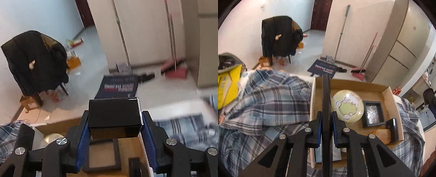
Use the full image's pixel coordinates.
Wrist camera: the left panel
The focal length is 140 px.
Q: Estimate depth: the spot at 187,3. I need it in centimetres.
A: 93.1 cm
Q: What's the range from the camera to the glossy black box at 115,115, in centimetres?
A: 10.5 cm
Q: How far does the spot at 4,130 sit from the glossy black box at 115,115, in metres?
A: 0.444 m
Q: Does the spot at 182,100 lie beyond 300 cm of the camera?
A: Nope
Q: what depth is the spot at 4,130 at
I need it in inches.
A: 14.1 in
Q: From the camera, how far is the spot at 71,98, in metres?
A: 1.681 m
